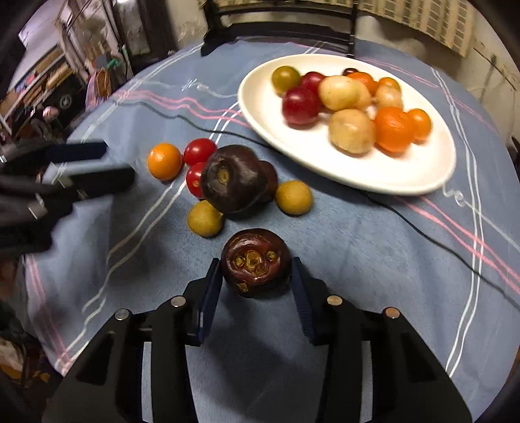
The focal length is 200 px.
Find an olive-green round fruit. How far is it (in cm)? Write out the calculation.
Pixel: (293, 196)
Edge pixels: (275, 201), (312, 194)
Span in pixels = sqrt((312 - 275)^2 + (201 - 194)^2) = 38 px
Physical span: about 2.7 cm
Depth = focal length * physical span / span in pixels = 200 * 2.7 / 38 = 14.2 cm
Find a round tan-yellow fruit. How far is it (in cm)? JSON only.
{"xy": [351, 129], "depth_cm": 14.3}
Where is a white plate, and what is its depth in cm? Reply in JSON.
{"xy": [425, 166], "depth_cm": 14.3}
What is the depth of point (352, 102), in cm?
14.5
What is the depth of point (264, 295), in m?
0.125
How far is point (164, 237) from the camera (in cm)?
15.4
